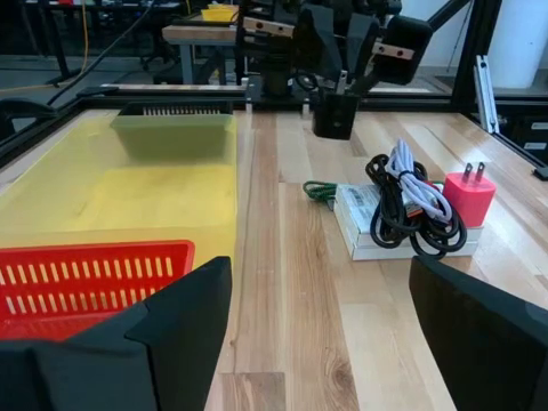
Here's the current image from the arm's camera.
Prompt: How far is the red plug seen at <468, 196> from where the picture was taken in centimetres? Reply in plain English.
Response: The z-distance from the camera to the red plug seen at <468, 196> is 30.8cm.

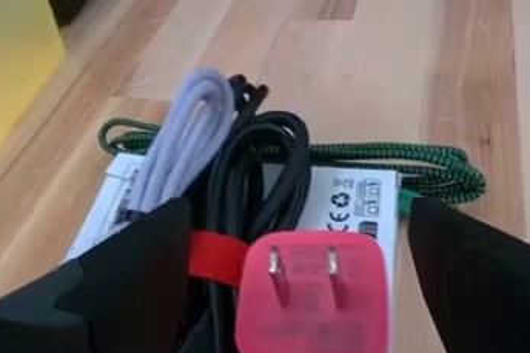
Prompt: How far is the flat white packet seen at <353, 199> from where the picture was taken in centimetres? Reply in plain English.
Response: The z-distance from the camera to the flat white packet seen at <353, 199> is 17.8cm.

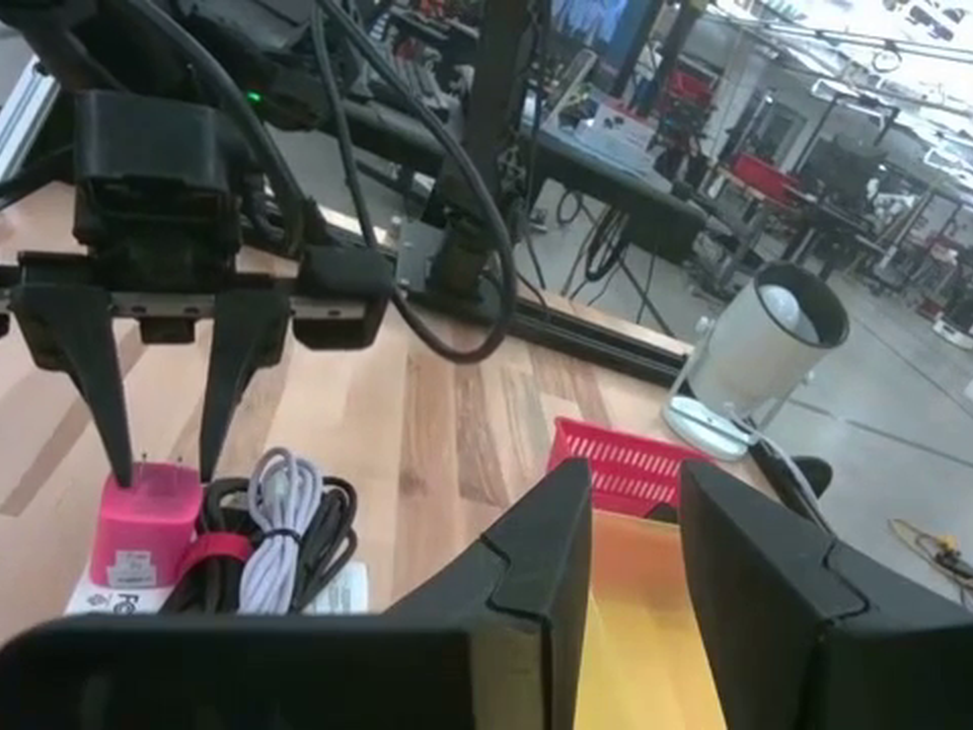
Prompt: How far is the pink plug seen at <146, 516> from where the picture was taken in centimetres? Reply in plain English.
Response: The z-distance from the camera to the pink plug seen at <146, 516> is 25.3cm.

